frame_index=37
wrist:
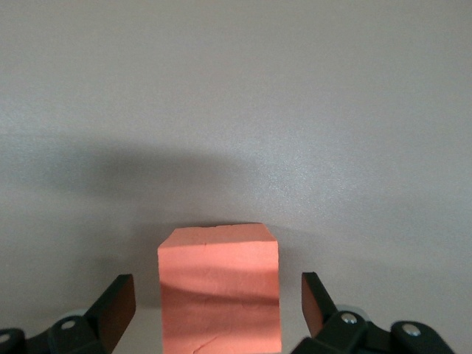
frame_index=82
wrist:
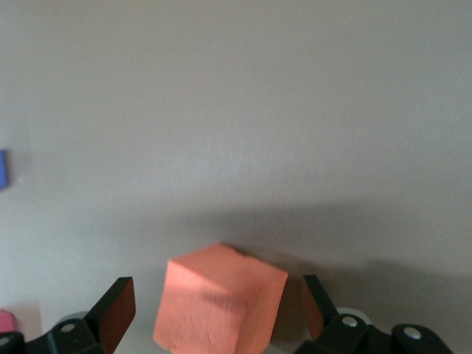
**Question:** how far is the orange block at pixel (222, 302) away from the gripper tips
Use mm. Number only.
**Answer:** 12

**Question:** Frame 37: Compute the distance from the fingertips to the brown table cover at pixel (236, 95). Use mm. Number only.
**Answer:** 121

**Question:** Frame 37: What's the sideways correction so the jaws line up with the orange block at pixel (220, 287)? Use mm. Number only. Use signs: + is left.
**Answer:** -2

